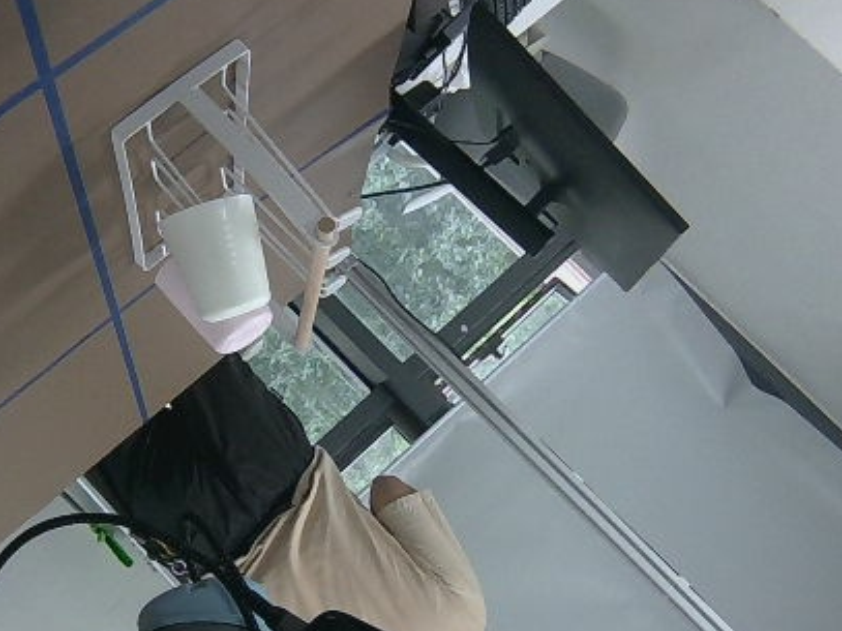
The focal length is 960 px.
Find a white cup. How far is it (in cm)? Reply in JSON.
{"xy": [209, 238], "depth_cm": 71.2}
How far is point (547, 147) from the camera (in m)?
1.107
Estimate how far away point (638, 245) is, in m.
1.114
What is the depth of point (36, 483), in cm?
122.5
